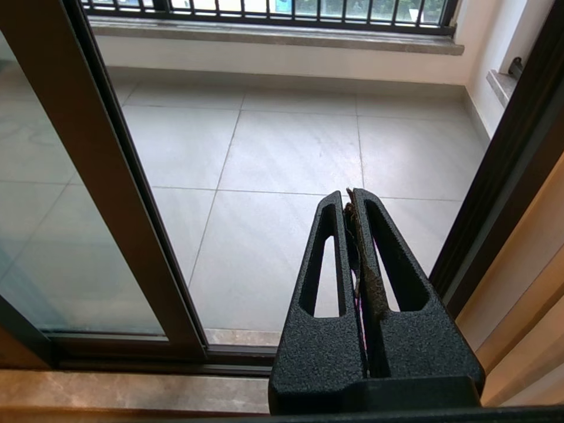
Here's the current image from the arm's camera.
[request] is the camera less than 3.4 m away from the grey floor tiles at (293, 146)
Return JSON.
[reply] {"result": true}
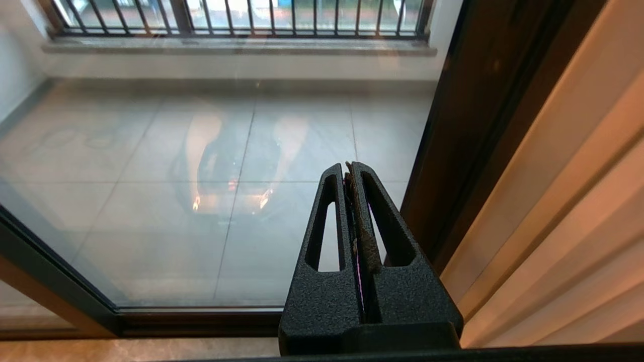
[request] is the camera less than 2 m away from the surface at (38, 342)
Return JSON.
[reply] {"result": true}
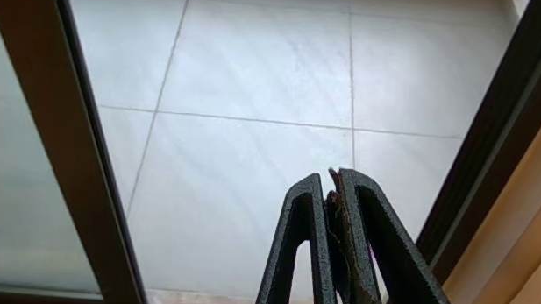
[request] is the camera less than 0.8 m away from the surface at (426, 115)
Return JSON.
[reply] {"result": false}
